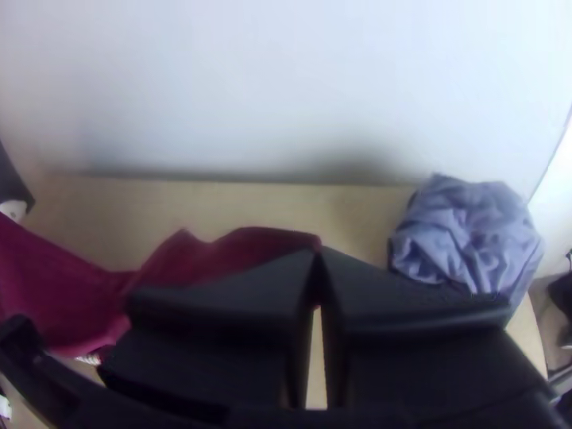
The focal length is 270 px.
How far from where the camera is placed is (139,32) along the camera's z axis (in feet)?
1.402

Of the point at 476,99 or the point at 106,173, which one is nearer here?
the point at 476,99

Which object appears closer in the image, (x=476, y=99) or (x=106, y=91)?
(x=476, y=99)

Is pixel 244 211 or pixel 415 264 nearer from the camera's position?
pixel 415 264

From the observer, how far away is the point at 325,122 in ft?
1.786

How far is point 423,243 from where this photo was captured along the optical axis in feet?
0.977

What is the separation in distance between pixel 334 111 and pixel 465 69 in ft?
0.950

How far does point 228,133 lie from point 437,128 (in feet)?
1.543

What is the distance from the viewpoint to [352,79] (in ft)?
1.518

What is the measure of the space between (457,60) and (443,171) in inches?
11.19

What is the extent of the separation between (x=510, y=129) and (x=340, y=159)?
1.411 feet

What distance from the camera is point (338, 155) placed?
1.968 ft

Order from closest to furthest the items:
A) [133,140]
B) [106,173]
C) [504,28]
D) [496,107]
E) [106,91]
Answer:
[504,28]
[496,107]
[106,91]
[133,140]
[106,173]

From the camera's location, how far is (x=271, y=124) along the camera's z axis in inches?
22.32

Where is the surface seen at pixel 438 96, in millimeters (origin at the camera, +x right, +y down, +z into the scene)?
(305, -234, 449)

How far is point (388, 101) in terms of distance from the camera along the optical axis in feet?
1.578

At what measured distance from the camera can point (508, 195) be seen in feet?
0.924

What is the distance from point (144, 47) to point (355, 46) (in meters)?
0.446

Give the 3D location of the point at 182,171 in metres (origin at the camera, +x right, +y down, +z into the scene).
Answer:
(-0.288, -0.112, 0.709)

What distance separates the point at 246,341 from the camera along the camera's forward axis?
0.042 m

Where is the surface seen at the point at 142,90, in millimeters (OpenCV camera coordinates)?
(-351, -279, 535)

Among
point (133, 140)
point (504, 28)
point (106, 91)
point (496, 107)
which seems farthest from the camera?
point (133, 140)

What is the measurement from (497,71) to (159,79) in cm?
73.3
